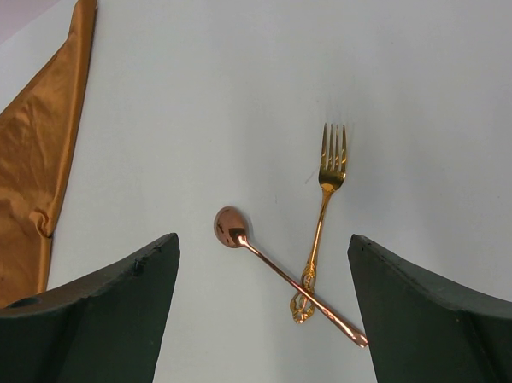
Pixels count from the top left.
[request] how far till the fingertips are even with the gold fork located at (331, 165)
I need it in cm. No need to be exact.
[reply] 16
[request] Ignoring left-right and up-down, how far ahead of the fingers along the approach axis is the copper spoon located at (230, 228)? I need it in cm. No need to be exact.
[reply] 13
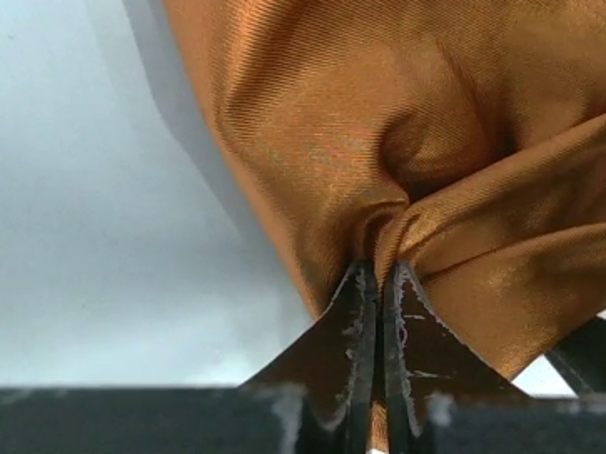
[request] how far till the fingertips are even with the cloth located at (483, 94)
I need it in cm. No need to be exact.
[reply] 3
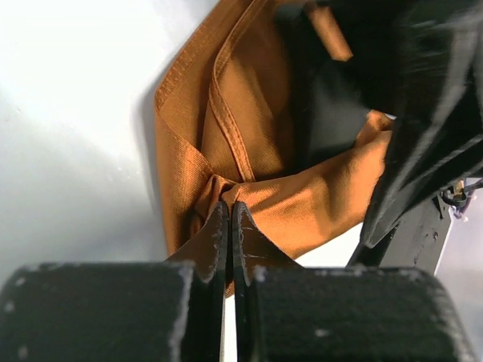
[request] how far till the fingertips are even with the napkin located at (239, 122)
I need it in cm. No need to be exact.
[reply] 4
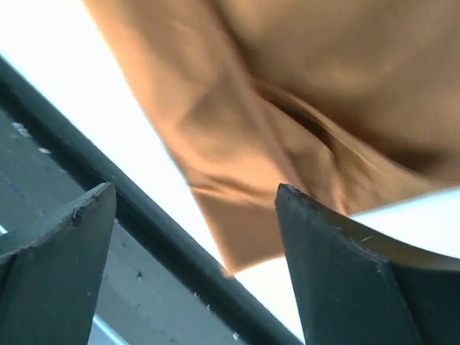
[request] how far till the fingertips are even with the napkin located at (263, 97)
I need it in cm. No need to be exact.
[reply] 5
